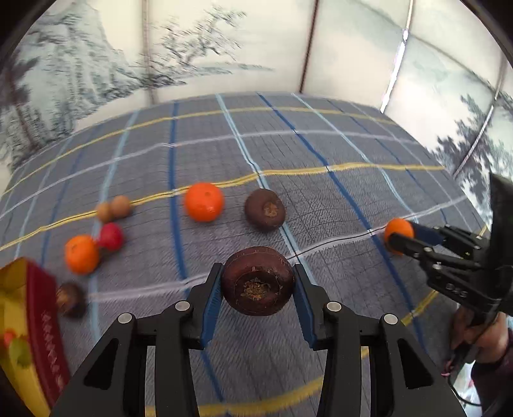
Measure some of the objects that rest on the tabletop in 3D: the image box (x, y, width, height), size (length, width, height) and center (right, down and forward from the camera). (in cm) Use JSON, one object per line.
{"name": "red radish", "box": [97, 223, 27, 28], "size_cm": [2.5, 2.3, 2.2], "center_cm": [-14.1, 2.9, 15.5]}

